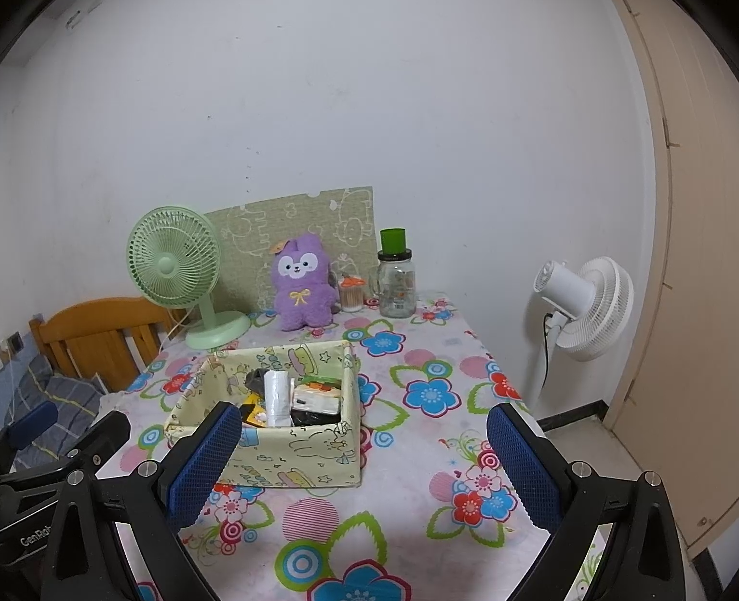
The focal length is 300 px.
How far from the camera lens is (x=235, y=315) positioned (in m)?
0.687

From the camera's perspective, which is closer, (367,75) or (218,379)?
(218,379)

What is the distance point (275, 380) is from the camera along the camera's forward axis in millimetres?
301

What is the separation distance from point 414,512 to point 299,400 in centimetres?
17.1

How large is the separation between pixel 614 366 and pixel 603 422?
0.283 meters

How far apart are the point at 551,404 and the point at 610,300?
0.675 m

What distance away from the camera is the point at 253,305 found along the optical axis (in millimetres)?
755

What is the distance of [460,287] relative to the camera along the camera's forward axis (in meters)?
0.779

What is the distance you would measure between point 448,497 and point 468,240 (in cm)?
63.2

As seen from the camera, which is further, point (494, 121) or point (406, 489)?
point (494, 121)

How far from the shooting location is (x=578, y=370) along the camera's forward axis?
3.125 feet

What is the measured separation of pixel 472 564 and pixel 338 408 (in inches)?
8.48

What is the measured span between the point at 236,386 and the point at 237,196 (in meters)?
0.490

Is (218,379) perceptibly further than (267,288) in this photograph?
No

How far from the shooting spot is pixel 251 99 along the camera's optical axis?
1.852 ft

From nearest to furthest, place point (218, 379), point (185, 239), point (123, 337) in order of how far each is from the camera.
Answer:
1. point (218, 379)
2. point (185, 239)
3. point (123, 337)

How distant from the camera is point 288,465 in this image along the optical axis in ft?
0.803

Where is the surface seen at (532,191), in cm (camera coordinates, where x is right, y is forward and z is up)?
(45.0, 69.6, 30.8)

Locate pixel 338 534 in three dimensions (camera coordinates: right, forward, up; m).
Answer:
(-0.028, 0.213, -0.217)

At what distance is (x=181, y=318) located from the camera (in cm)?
71.7

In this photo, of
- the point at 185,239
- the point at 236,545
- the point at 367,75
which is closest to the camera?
the point at 236,545

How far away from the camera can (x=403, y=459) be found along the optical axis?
29.7 cm

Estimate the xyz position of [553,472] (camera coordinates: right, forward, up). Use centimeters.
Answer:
(5.2, 6.0, -4.6)
